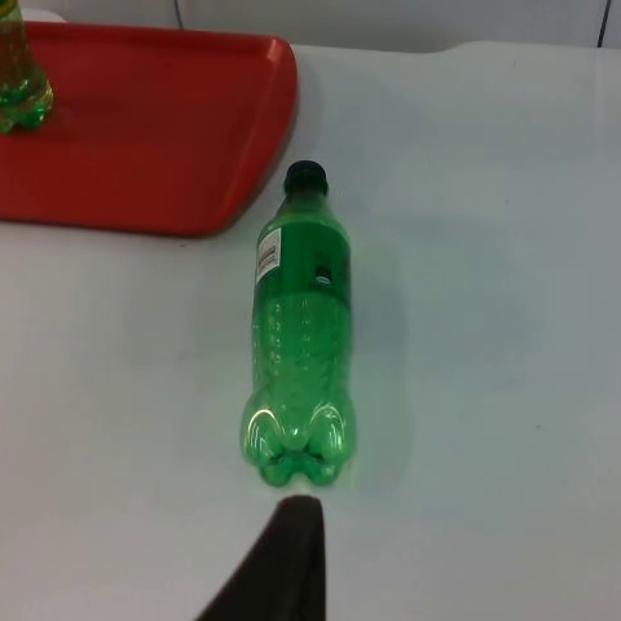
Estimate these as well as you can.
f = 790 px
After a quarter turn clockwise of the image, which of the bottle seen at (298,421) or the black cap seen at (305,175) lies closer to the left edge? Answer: the bottle
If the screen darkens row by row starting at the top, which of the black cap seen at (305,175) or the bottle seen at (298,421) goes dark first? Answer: the black cap
